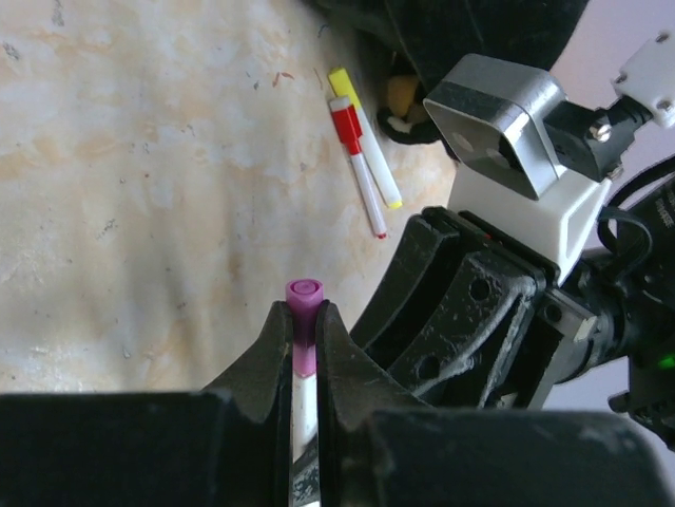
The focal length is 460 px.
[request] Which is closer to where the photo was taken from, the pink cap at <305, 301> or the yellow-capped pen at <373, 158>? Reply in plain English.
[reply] Comparing how far the pink cap at <305, 301> and the yellow-capped pen at <373, 158> are from the camera, the nearer is the pink cap.
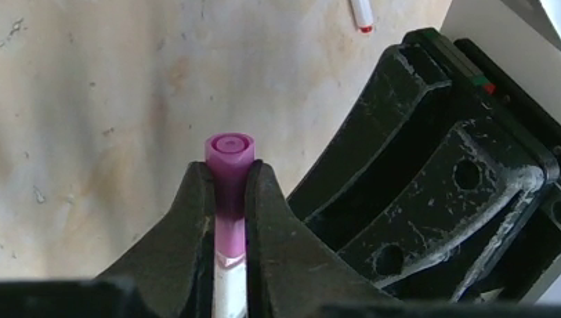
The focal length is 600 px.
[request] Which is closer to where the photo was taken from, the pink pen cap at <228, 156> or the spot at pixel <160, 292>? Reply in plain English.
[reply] Comparing how far the pink pen cap at <228, 156> and the spot at pixel <160, 292> are from the camera, the nearer is the spot at pixel <160, 292>.
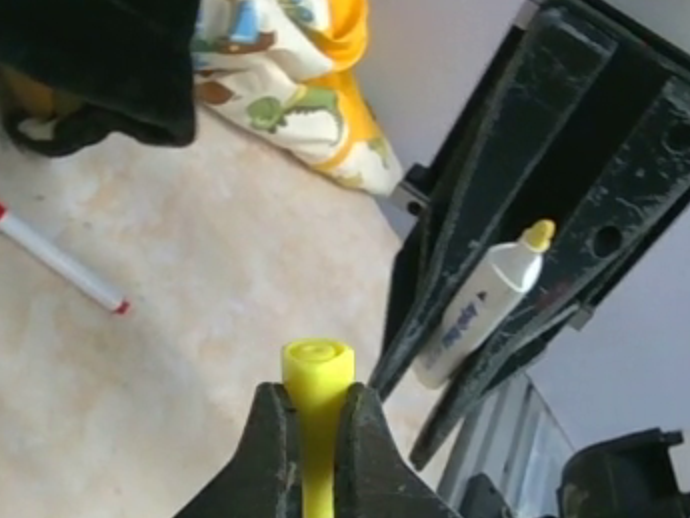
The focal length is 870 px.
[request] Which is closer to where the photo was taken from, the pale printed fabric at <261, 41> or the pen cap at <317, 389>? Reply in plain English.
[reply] Comparing how far the pale printed fabric at <261, 41> and the pen cap at <317, 389> are from the camera, the nearer is the pen cap.
